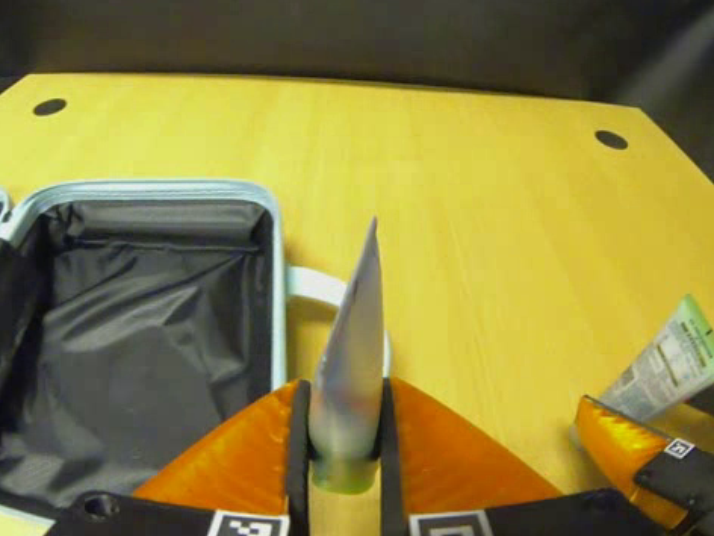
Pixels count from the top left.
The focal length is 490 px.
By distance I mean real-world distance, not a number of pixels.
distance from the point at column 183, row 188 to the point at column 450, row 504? About 340 millimetres.
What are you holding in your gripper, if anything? A whitish squeeze tube
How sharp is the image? The image is somewhat soft and grainy, but the main objects are still easy to make out.
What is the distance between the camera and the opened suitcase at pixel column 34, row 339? About 313 millimetres.
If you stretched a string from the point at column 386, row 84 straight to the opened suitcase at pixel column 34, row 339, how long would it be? About 625 millimetres.
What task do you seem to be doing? Packing items into a case
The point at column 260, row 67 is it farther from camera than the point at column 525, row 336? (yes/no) Yes.
